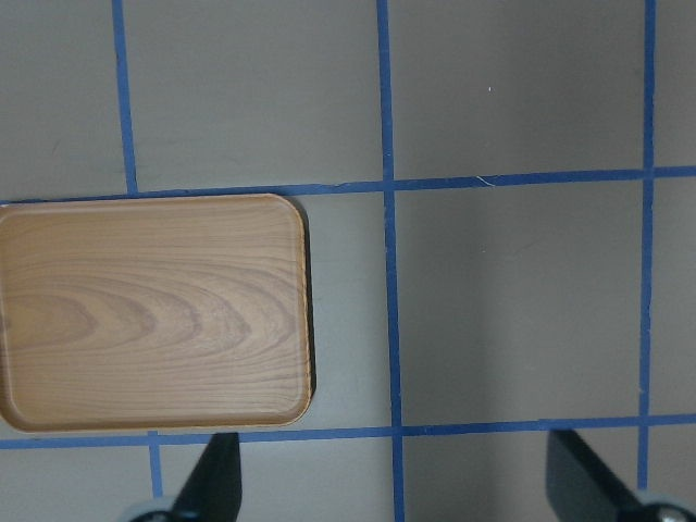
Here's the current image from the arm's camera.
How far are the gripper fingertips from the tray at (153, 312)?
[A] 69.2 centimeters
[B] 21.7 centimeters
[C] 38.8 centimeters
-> [C]
